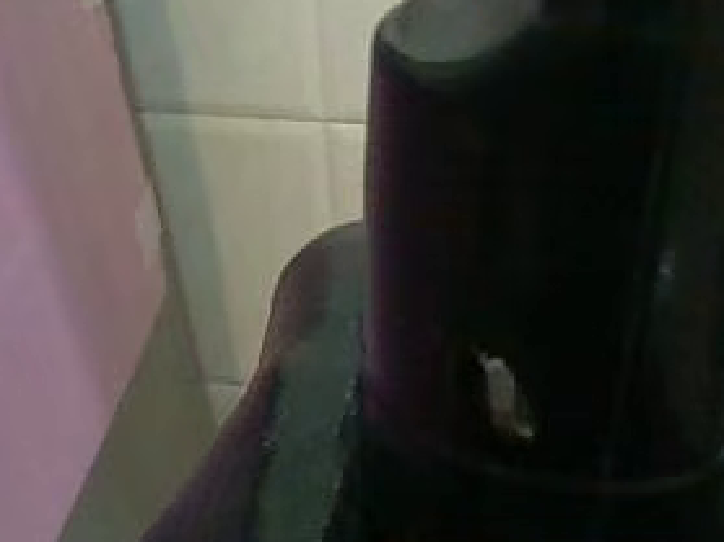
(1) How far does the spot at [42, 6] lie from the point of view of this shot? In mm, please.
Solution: 444 millimetres
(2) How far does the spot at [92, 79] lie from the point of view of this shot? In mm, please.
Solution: 490 millimetres
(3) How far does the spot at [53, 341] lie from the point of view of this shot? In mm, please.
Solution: 454 millimetres
